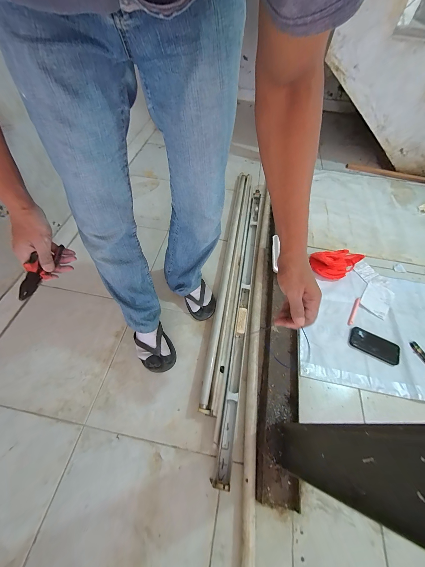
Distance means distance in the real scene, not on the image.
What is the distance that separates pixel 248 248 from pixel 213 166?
2.001ft

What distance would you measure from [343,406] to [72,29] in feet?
3.32

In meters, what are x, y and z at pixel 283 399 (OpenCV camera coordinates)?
(0.213, 0.346, 0.658)

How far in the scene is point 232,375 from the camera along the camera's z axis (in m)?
0.70

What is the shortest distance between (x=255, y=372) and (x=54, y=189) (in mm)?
1008

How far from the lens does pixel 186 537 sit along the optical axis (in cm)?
51.6

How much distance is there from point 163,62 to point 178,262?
1.569 ft

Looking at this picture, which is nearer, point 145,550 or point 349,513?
point 145,550

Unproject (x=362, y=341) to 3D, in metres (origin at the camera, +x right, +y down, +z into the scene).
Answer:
(0.535, 0.207, 0.786)

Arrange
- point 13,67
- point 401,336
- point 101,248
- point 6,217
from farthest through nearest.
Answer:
1. point 401,336
2. point 6,217
3. point 101,248
4. point 13,67

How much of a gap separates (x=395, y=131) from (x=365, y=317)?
1.12 m

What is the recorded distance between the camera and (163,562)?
488mm

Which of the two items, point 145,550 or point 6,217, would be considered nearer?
point 145,550

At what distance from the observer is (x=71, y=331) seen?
2.576ft

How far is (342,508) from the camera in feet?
1.81

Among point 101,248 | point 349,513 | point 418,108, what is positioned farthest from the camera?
point 418,108

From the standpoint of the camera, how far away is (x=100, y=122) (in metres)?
0.37

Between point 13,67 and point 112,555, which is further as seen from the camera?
point 112,555

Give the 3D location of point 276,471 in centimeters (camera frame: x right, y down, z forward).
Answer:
(16.3, 48.0, 56.4)

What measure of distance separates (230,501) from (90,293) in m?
0.78

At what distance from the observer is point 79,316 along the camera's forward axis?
809 millimetres

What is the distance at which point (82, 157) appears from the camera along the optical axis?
1.218ft

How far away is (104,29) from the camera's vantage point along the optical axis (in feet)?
1.00
